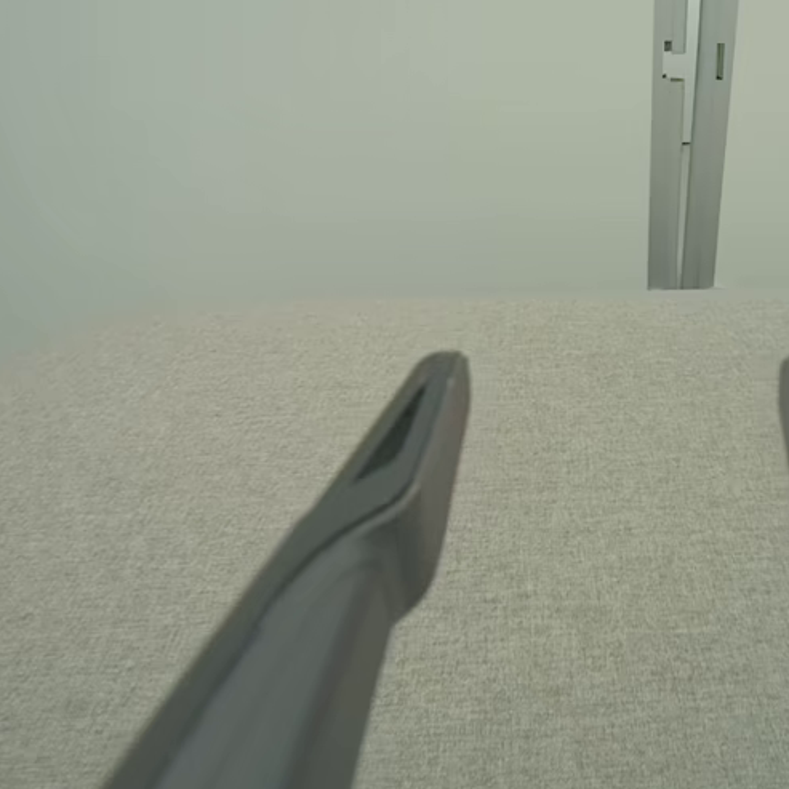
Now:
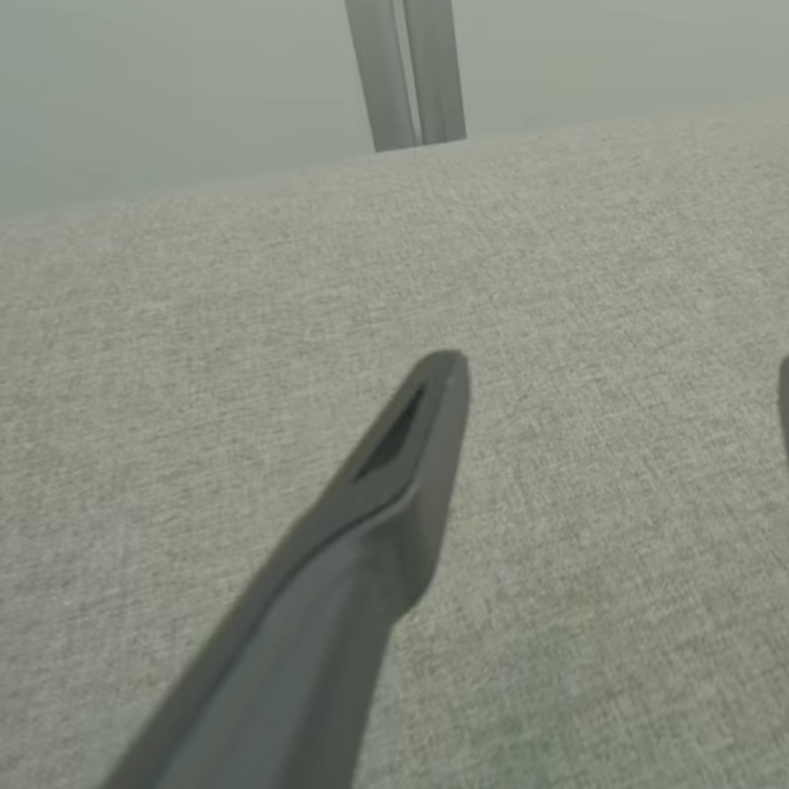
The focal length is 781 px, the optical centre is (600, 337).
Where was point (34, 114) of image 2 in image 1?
[437, 232]
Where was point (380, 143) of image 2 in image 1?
[651, 281]
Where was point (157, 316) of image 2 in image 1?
[575, 357]
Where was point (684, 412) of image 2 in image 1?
out of view
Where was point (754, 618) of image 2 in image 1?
out of view
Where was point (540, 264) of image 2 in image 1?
[775, 364]
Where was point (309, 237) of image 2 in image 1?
[646, 332]
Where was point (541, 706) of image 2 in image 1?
[761, 527]
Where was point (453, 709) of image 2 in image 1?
[724, 521]
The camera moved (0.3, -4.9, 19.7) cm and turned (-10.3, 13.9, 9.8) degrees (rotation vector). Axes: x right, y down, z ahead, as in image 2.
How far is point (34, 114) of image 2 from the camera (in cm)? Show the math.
In image 1: (437, 232)
Lens distortion: too large to triangulate
Depth by eye ≈ 53.5 cm
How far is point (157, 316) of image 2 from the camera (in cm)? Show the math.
In image 1: (575, 357)
Lens distortion: small
With the camera's turn undone = (575, 357) rotated by (10.3, -13.9, -9.8) degrees = (371, 235)
Disparity in x = 371 - 157 = 214 px
Pixels from centre = 371 - 600 = -229 px
Depth = (focal length * move right - pixels from centre * move ahead) / disparity = (781 * 0.3 - (-229) * 19.7) / 214 = (234.3 - (-4511.3)) / 214 = 4745.6 / 214 = 22.2 cm
